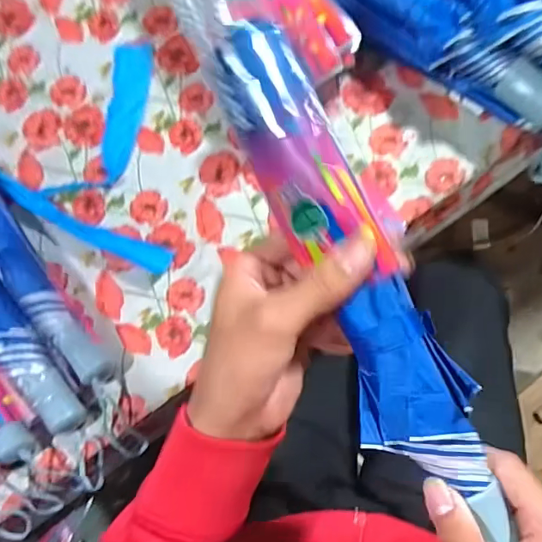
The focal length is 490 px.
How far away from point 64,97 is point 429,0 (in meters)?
0.395

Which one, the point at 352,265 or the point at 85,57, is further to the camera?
the point at 85,57

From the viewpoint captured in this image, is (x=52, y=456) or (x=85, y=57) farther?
(x=85, y=57)

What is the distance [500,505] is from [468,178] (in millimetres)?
343

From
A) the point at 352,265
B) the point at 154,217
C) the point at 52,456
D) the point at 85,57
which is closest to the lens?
the point at 352,265

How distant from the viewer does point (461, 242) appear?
1234mm

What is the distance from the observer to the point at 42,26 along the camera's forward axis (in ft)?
2.115

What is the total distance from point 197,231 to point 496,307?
33.4 centimetres

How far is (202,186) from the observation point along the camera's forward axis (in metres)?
0.551

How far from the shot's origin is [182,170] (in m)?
0.561

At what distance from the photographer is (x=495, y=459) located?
0.274 m

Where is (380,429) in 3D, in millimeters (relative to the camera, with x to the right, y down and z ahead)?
(64, 93, 268)

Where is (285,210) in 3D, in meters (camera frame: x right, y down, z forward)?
(0.009, -0.030, 0.278)

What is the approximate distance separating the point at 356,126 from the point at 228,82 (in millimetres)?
302

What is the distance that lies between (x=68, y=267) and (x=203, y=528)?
35.2 cm

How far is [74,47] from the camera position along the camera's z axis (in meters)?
0.628

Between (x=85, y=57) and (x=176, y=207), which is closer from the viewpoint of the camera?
(x=176, y=207)

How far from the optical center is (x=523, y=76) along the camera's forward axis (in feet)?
1.519

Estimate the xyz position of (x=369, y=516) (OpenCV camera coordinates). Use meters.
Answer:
(0.092, 0.229, 0.415)

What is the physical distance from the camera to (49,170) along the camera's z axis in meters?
0.584

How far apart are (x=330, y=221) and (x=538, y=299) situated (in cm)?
108.9

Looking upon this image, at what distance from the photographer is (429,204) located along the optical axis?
1.652ft

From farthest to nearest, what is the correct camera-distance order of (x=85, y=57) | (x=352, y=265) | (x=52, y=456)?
(x=85, y=57)
(x=52, y=456)
(x=352, y=265)
